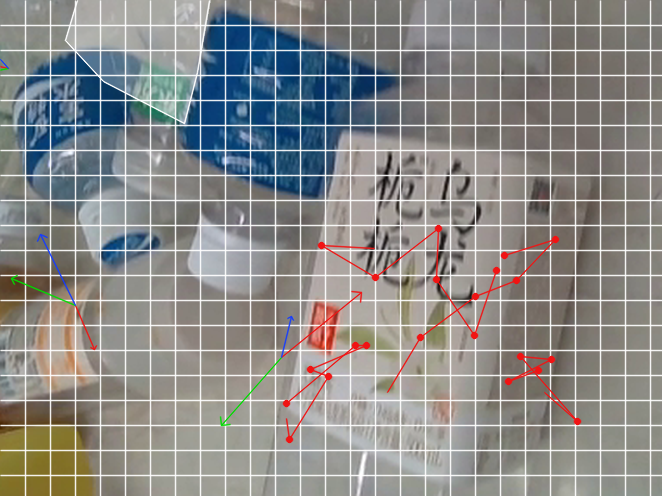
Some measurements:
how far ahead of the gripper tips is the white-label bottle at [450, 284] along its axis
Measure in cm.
7.2 cm
